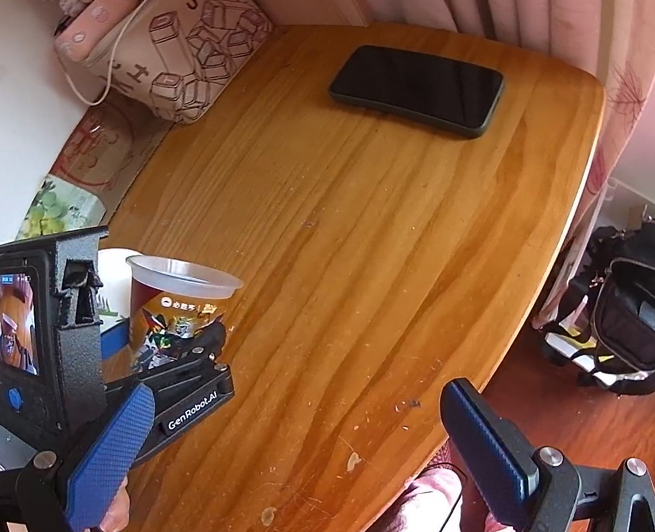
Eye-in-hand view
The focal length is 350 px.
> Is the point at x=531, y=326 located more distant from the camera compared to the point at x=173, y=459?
Yes
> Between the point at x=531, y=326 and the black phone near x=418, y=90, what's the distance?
74.8 centimeters
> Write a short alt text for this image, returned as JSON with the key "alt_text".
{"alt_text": "Wrist view of a black gripper over a wooden table, with pink curtains behind it and a bag on the floor to the right"}
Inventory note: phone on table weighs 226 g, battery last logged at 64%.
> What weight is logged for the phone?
226 g
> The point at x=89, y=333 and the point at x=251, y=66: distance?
40.2 centimeters
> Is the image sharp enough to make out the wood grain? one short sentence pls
Yes, the wood grain is clearly visible.
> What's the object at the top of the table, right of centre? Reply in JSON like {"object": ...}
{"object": "black smartphone"}
